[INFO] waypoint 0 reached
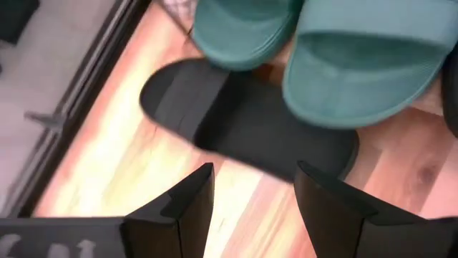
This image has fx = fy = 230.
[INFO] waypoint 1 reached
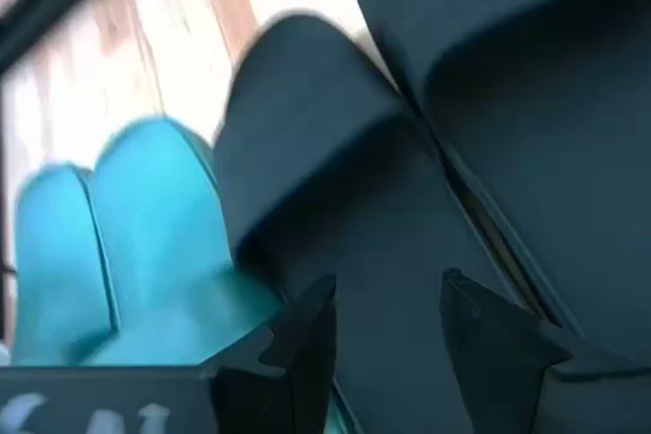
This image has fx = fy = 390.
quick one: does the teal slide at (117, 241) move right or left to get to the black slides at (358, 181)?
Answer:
right
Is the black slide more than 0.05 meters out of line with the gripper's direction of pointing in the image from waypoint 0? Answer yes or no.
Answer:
no
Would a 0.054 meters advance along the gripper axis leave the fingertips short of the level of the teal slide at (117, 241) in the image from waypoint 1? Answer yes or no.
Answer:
yes
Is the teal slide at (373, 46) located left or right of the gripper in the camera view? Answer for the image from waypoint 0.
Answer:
right
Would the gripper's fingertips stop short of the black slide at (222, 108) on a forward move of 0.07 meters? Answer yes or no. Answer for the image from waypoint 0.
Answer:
yes
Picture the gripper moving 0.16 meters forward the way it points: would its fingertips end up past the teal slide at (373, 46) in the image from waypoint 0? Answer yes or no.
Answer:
yes
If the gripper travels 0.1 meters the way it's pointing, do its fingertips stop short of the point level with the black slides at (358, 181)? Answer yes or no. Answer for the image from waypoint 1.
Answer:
no
